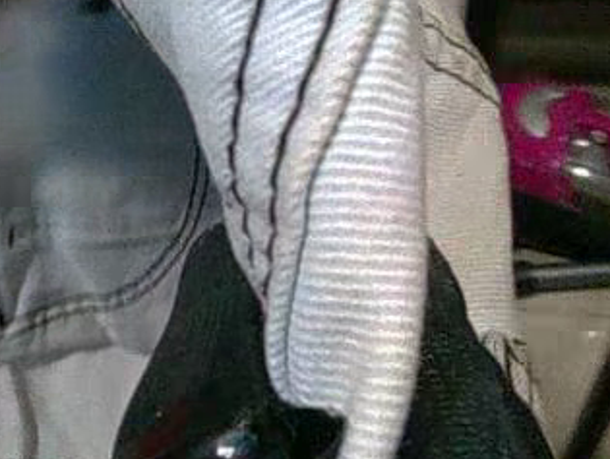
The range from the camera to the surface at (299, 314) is 5.8 centimetres.
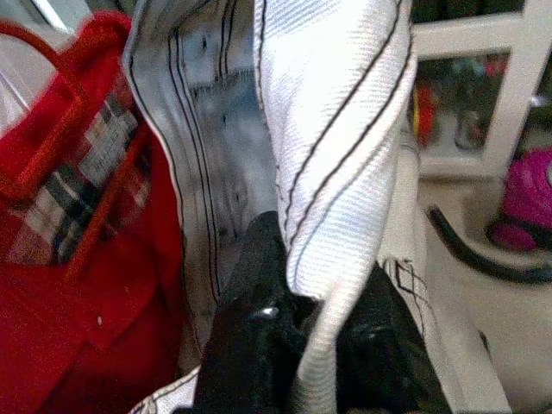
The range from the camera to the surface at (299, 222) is 5.9 centimetres.
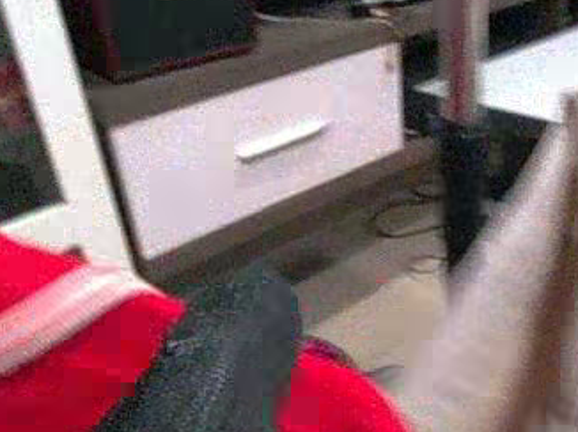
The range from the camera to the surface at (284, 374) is 9.1 centimetres.
